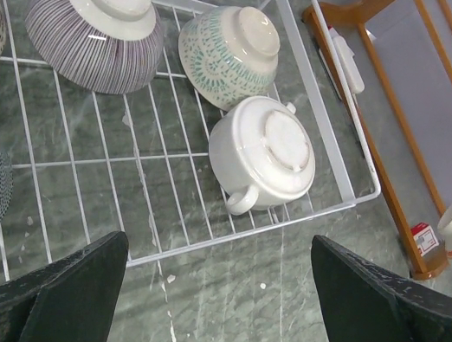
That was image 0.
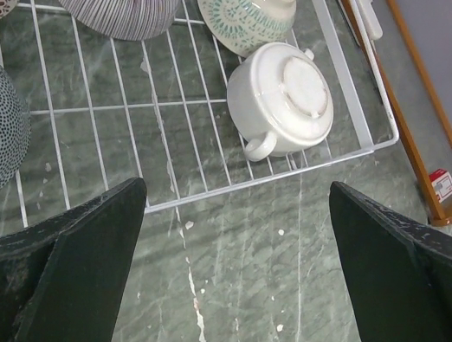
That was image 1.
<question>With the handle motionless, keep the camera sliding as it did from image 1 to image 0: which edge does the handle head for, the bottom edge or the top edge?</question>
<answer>the bottom edge</answer>
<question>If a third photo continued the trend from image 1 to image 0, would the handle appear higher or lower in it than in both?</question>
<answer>lower</answer>
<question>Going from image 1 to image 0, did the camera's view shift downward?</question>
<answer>no</answer>
